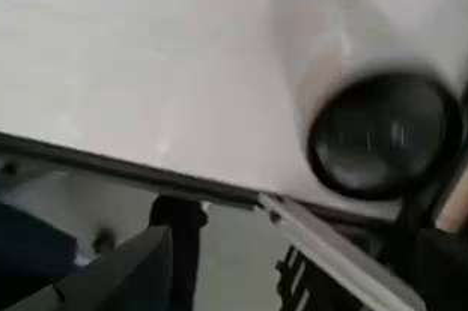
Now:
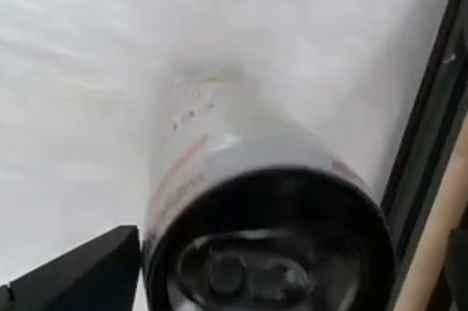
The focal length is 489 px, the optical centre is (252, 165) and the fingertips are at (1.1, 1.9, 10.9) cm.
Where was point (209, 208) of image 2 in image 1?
[348, 94]
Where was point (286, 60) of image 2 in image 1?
out of view
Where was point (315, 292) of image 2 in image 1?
[406, 151]
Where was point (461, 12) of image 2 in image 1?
out of view
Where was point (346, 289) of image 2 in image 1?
[428, 149]
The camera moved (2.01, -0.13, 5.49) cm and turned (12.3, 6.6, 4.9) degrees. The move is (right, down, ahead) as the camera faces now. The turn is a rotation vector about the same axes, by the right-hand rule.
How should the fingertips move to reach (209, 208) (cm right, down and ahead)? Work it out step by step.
In image 1: (348, 94)
Lens distortion: small
With the camera's turn undone = (348, 94) rotated by (-12.3, -6.6, -4.9) degrees = (288, 194)
Shift in x = 288 - 209 = 79 px
Pixels from centre = 288 - 252 = 36 px
Depth = (focal length * move right - pixels from centre * move ahead) / shift = (489 * 2.01 - 36 * 5.49) / 79 = (982.89 - 197.64) / 79 = 785.25 / 79 = 9.9 cm
Right of the camera = (x - centre x) * depth / focal length = (209 - 252) * 9.9 / 489 = -0.9 cm
Down from the camera = (y - centre y) * depth / focal length = (208 - 165) * 9.9 / 489 = 0.9 cm
From the fingertips = (right, down, depth) - fingertips = (-0.9, 0.9, 9.9) - (1.1, 1.9, 10.9) = (-2.0, -1.0, -1.0) cm
Would closing now pinch that exact spot? maybe
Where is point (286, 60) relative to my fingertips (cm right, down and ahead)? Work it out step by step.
In image 1: out of view, so can't triangulate
Depth by eye: about 23.8 cm
Right of the camera = (x - centre x) * depth / focal length = (286 - 252) * 23.8 / 489 = 1.7 cm
Down from the camera = (y - centre y) * depth / focal length = (60 - 165) * 23.8 / 489 = -5.1 cm
From the fingertips = (right, down, depth) - fingertips = (1.7, -5.1, 23.8) - (1.1, 1.9, 10.9) = (0.6, -7.0, 12.9) cm
Would closing now pinch that exact spot? no
